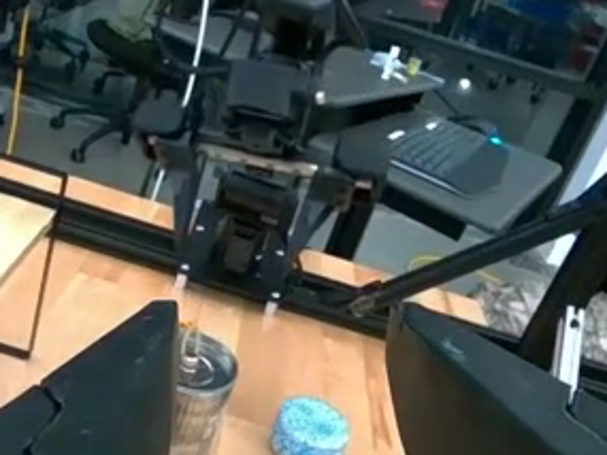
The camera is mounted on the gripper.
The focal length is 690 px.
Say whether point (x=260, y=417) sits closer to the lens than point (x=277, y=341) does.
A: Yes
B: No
A
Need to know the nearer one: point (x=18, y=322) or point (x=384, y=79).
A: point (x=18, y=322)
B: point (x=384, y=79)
A
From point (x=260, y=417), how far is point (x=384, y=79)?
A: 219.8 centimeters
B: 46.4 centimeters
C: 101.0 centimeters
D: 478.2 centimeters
C
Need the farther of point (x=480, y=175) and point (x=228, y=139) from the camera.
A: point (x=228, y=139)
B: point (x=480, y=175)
B
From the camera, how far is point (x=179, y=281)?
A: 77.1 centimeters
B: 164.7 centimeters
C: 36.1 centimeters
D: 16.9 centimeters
A
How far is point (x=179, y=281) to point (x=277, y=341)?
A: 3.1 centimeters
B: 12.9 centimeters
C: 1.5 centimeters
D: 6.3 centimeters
B
